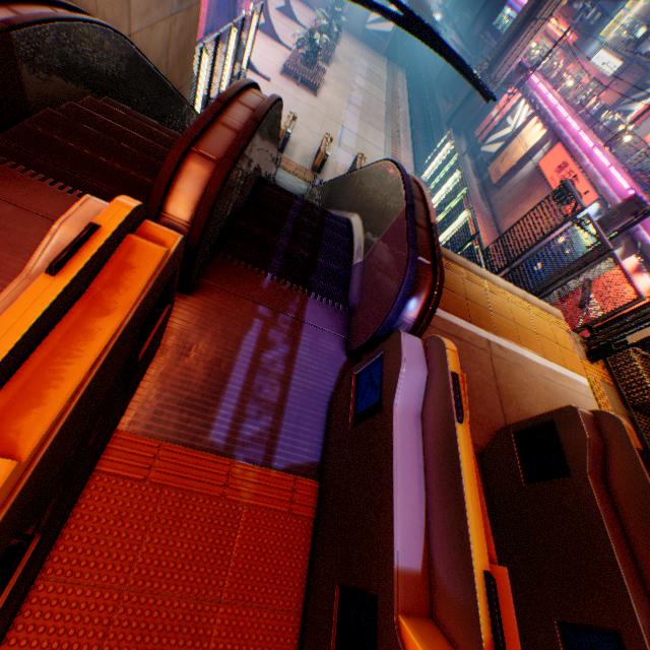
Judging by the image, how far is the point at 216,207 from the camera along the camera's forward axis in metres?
2.39

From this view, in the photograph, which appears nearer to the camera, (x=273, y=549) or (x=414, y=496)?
(x=414, y=496)

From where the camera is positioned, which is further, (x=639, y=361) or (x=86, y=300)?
(x=639, y=361)

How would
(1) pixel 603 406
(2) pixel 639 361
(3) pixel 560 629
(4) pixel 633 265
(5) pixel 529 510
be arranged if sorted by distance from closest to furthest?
1. (3) pixel 560 629
2. (5) pixel 529 510
3. (1) pixel 603 406
4. (2) pixel 639 361
5. (4) pixel 633 265

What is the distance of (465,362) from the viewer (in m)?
4.06

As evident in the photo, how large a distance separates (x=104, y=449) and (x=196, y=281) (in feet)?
4.86

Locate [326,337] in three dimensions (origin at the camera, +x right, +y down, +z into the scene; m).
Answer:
(0.02, 0.13, 3.22)

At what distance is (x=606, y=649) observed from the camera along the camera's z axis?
201 centimetres

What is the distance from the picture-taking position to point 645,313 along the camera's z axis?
17.0ft

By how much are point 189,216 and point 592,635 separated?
3.87 m

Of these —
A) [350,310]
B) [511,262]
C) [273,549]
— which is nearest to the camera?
[273,549]

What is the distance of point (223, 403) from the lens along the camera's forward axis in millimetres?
2457

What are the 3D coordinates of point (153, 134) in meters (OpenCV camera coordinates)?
(-2.02, -2.25, 3.84)

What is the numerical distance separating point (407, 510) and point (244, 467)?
1.18 meters

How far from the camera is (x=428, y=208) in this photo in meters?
3.57

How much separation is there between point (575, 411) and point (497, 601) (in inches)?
78.0

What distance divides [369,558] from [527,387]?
12.2 feet

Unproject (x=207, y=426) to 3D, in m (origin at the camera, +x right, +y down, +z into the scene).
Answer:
(-0.84, 0.72, 2.33)

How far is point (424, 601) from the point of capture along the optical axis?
144 centimetres

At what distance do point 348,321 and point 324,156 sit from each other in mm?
15072

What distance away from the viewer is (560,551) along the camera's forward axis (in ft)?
7.86

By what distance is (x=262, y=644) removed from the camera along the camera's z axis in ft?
6.08

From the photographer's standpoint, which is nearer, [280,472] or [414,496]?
[414,496]
